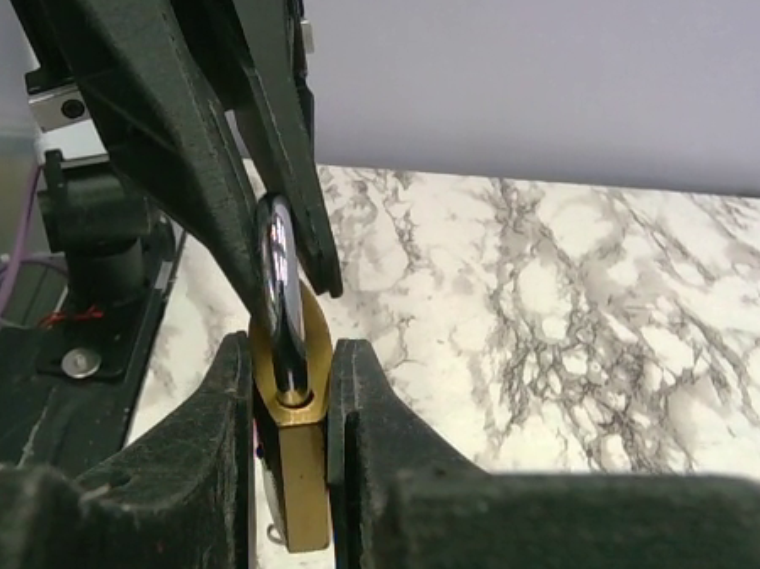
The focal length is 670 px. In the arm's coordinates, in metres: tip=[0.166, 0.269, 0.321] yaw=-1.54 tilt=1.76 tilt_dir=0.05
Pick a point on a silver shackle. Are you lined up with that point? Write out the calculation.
Silver shackle: at (277, 279)
Where the gripper would land, going straight down: (303, 348)
Offset right in the image ≈ -0.007 m
Offset up in the image ≈ -0.007 m, ignoring height (the point only appears above the landing spot because of the viewpoint)
Image right, in the arm's axes = (cos(yaw), sin(yaw)) = (cos(-1.54), sin(-1.54)) = (0.031, -1.000)
Image up, in the arm's axes = (-sin(yaw), cos(yaw)) = (1.000, 0.031)
Move = offset right × image right + offset up × image up = -0.007 × (0.031, -1.000) + (-0.007) × (1.000, 0.031) = (-0.007, 0.007) m
Goal = tip + move = (0.166, 0.269) + (-0.007, 0.007) = (0.159, 0.276) m
Length of the move = √((-0.007)² + 0.007²) = 0.010 m
Lined up (within 0.02 m)? 0.010 < 0.02, so yes
